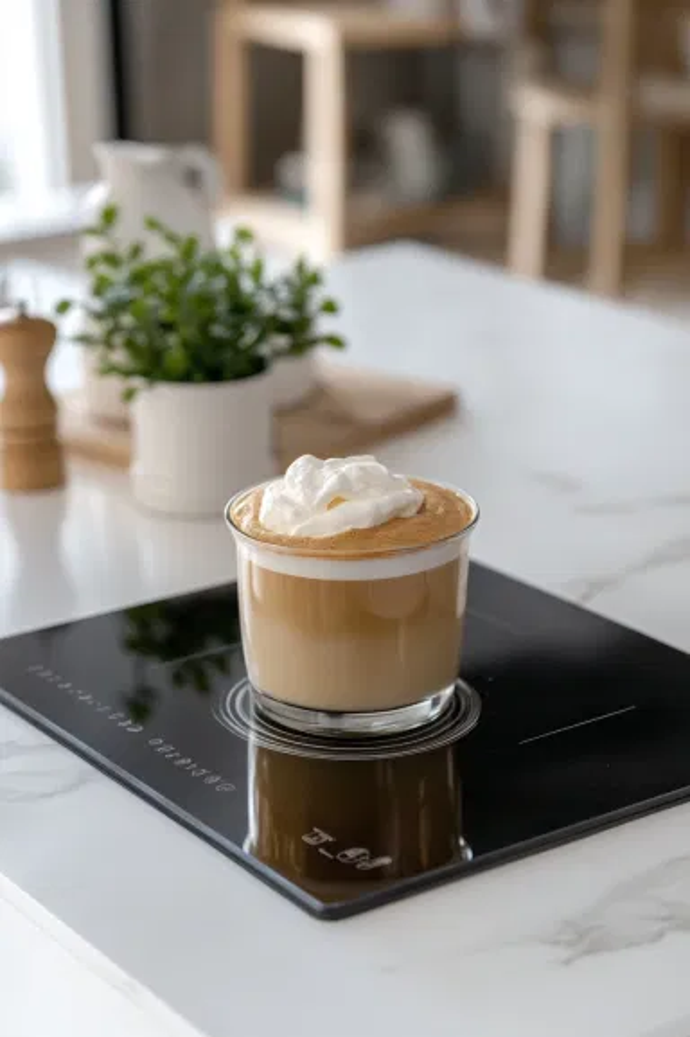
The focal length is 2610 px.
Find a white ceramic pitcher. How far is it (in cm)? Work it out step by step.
Position in the image: (141, 198)
Opposite edges: (97, 417), (166, 148)
Apparent size = sqrt((166 - 97)^2 + (417 - 148)^2) = 278 px
Actual size: about 15.9 cm
Depth = focal length * actual size / apparent size = 2610 * 15.9 / 278 = 149.3 cm
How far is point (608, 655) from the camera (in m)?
1.188
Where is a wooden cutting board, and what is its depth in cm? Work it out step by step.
Position in the image: (304, 425)
Opposite edges: (63, 439), (455, 403)
Apparent size = sqrt((455 - 63)^2 + (439 - 403)^2) = 394 px
Actual size: about 22.6 cm
Depth = focal length * actual size / apparent size = 2610 * 22.6 / 394 = 149.7 cm
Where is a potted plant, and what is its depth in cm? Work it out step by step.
Position in the image: (184, 360)
Opposite edges: (155, 220), (216, 511)
Apparent size = sqrt((216 - 155)^2 + (511 - 220)^2) = 297 px
Actual size: about 15.5 cm
Depth = focal length * actual size / apparent size = 2610 * 15.5 / 297 = 136.2 cm
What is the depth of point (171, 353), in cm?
134.0
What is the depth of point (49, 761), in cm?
110.7
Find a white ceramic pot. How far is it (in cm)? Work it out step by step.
Position in the image: (200, 444)
Opposite edges: (133, 487), (270, 398)
Apparent size = sqrt((270 - 133)^2 + (487 - 398)^2) = 163 px
Actual size: about 8.5 cm
Depth = focal length * actual size / apparent size = 2610 * 8.5 / 163 = 136.1 cm
